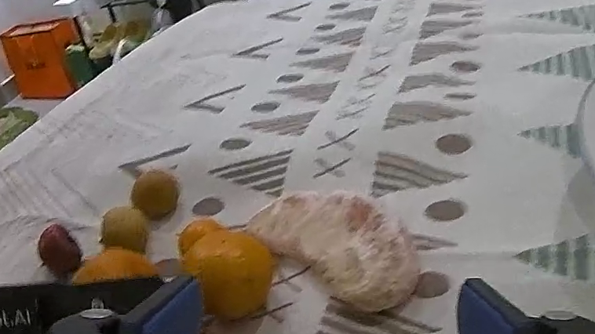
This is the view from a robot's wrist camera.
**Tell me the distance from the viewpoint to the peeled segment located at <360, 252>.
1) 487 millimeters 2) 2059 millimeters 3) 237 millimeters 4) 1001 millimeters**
3

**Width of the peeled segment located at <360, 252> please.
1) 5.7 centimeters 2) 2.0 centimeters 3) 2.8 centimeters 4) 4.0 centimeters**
4

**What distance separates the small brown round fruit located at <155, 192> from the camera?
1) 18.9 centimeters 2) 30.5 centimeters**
2

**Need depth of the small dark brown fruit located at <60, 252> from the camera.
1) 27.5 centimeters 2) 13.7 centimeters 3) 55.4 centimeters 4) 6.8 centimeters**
1

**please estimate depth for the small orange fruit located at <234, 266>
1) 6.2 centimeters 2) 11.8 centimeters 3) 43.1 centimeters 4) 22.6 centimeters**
4

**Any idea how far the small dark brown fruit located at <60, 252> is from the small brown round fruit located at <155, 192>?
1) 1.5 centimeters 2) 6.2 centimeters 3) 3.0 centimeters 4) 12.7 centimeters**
2

